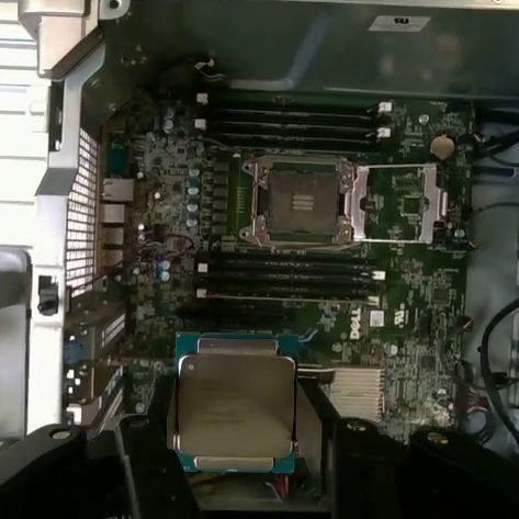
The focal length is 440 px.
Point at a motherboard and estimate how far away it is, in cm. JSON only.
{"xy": [305, 216], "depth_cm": 36.1}
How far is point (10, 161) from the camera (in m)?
0.382
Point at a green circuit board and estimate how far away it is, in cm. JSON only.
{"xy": [391, 333], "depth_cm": 36.8}
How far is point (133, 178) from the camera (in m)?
0.360
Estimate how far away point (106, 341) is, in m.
0.291
